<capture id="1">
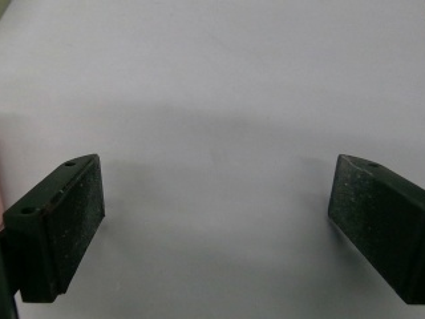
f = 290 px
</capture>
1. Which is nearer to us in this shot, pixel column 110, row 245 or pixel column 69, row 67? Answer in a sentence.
Of pixel column 110, row 245 and pixel column 69, row 67, the lower depth value goes to pixel column 110, row 245.
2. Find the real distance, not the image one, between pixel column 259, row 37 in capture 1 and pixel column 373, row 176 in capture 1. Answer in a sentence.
Measured in 3D, the distance from pixel column 259, row 37 in capture 1 to pixel column 373, row 176 in capture 1 is 0.096 meters.
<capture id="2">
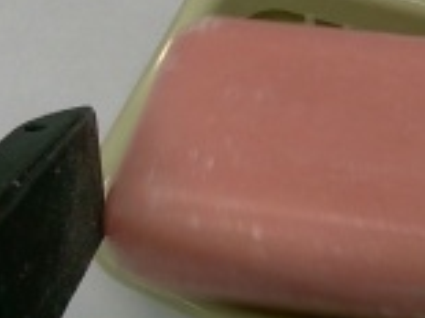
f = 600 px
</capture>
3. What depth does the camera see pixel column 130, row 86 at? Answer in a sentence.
The distance from the camera to pixel column 130, row 86 is 0.175 meters.
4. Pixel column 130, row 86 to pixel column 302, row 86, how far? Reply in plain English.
Straight-line distance, pixel column 130, row 86 to pixel column 302, row 86: 0.090 meters.
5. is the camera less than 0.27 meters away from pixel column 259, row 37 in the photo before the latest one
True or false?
True.
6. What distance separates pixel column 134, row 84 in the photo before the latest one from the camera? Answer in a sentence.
The image puts pixel column 134, row 84 in the photo before the latest one at a depth of 0.129 meters.
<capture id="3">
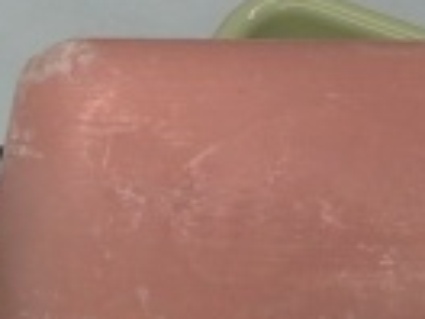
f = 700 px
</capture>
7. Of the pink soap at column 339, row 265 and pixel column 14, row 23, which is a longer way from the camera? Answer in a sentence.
Out of the pink soap at column 339, row 265 and pixel column 14, row 23, the one further from the camera is pixel column 14, row 23.
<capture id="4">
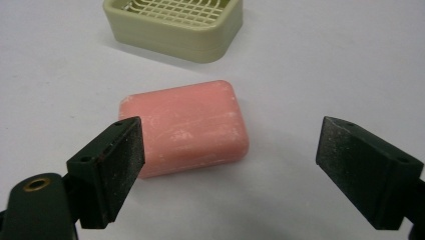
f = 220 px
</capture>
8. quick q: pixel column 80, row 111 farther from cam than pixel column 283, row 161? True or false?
True.
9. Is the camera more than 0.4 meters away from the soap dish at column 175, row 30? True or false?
False.
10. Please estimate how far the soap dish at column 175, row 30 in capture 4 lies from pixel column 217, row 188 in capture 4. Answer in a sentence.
The soap dish at column 175, row 30 in capture 4 and pixel column 217, row 188 in capture 4 are 0.130 meters apart.
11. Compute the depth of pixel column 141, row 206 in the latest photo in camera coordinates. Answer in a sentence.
Pixel column 141, row 206 in the latest photo appears at a camera distance of 0.133 meters.
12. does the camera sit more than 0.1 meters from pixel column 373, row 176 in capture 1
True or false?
False.
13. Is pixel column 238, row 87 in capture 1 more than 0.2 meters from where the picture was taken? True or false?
False.
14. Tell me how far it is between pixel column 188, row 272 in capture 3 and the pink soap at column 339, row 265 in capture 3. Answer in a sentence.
A straight line from pixel column 188, row 272 in capture 3 to the pink soap at column 339, row 265 in capture 3 would be 0.016 meters long.
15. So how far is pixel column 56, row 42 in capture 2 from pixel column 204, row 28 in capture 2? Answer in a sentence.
The segment joining pixel column 56, row 42 in capture 2 and pixel column 204, row 28 in capture 2 has a length of 0.091 meters.
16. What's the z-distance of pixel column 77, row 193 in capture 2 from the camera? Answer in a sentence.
The distance from the camera to pixel column 77, row 193 in capture 2 comes out to 0.090 meters.
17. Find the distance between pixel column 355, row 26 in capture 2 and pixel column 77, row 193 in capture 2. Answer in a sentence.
The straight-line distance between pixel column 355, row 26 in capture 2 and pixel column 77, row 193 in capture 2 is 0.082 meters.
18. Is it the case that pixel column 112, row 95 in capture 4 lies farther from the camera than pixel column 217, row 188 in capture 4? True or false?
True.
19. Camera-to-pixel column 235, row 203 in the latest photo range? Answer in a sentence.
The camera sees pixel column 235, row 203 in the latest photo at a depth of 0.131 meters.
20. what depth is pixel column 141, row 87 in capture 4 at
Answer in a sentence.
Pixel column 141, row 87 in capture 4 has a depth from the camera of 0.186 meters.
